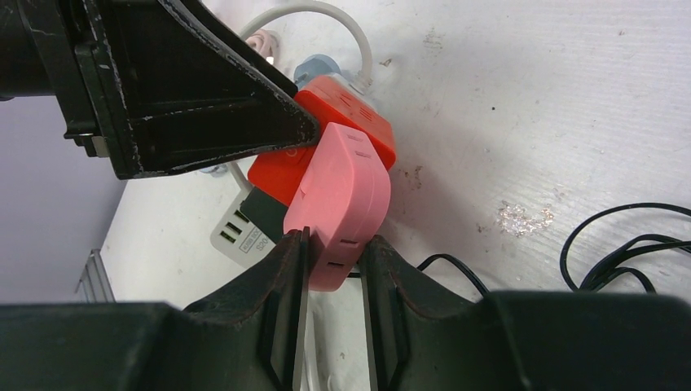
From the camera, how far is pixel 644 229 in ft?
0.486

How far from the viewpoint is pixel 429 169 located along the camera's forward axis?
22.3 centimetres

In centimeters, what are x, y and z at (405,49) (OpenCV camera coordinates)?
(4.6, -10.7, 25.8)

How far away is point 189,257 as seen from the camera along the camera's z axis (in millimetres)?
402

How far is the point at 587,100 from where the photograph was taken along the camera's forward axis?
6.80 inches

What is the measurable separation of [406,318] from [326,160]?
3.95 inches

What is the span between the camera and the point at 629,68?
0.539 ft

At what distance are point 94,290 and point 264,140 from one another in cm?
59.2

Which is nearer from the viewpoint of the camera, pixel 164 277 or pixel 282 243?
pixel 282 243

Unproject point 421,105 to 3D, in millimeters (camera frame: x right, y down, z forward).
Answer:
(53, -60, 238)

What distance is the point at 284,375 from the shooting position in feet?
0.271

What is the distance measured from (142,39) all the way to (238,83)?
1.45 inches

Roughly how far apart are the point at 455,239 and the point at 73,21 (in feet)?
0.650

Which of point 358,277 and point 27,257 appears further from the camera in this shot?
point 27,257

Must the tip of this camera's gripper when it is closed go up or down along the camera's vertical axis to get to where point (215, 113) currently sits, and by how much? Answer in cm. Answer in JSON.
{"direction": "up", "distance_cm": 5.3}

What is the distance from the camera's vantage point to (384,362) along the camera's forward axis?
7.8 centimetres

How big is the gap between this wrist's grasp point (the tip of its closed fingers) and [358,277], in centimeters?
9.9

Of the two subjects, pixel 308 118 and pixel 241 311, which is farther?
pixel 308 118

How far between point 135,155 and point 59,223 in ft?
1.965

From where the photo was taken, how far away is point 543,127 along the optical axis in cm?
18.3

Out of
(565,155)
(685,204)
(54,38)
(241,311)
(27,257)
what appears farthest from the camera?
(27,257)

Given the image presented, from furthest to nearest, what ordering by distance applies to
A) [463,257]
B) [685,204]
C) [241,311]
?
[463,257], [685,204], [241,311]

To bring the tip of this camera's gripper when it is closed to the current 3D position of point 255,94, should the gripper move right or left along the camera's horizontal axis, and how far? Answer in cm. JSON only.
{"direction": "left", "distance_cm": 3.4}

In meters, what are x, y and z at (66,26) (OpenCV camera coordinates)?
(-0.096, -0.059, 0.121)

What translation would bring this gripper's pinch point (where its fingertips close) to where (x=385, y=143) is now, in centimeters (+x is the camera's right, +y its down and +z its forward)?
(2.4, -4.4, 2.9)

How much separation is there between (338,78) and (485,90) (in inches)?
3.52

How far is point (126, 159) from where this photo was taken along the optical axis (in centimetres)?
13.6
